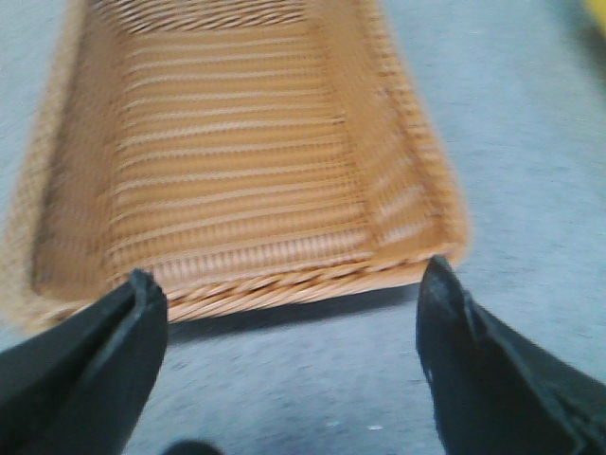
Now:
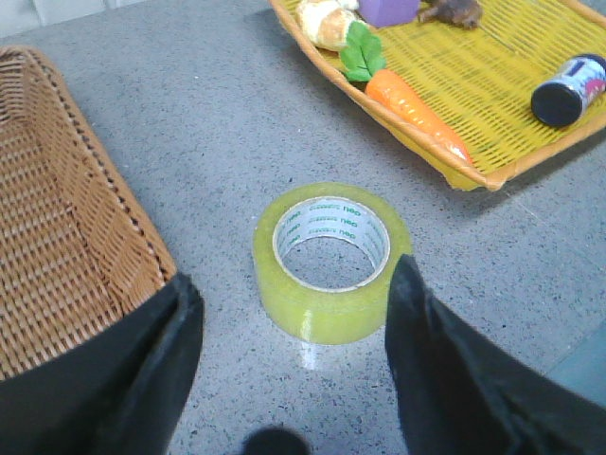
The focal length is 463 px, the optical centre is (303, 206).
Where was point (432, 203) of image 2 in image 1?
out of view
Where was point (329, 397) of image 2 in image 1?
hidden
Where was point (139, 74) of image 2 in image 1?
[419, 13]
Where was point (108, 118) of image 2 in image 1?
hidden
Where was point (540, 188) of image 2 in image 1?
out of view
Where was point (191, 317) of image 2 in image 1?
on the gripper
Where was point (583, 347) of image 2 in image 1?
out of view
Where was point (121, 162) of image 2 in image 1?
hidden
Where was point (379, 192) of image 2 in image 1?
out of view
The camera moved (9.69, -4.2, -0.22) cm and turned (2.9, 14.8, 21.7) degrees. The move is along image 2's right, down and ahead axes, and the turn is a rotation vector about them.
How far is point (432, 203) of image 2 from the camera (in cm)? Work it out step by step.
In image 1: out of view, so can't triangulate
Estimated depth ≈ 40.7 cm
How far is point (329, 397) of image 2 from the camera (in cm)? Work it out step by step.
In image 1: hidden, so can't triangulate
Estimated depth ≈ 30.3 cm
